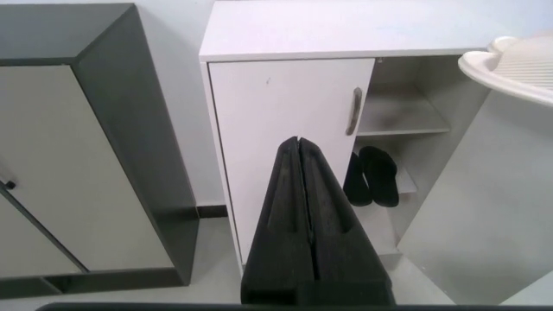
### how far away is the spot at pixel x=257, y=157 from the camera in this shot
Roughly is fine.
~0.51m

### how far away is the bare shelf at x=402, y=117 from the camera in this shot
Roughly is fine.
~0.60m

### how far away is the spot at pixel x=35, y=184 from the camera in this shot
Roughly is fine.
~0.52m

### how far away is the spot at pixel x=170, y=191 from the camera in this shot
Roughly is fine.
~0.72m

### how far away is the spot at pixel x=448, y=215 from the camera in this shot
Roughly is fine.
~0.61m

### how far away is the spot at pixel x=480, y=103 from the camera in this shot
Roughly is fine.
~0.48m

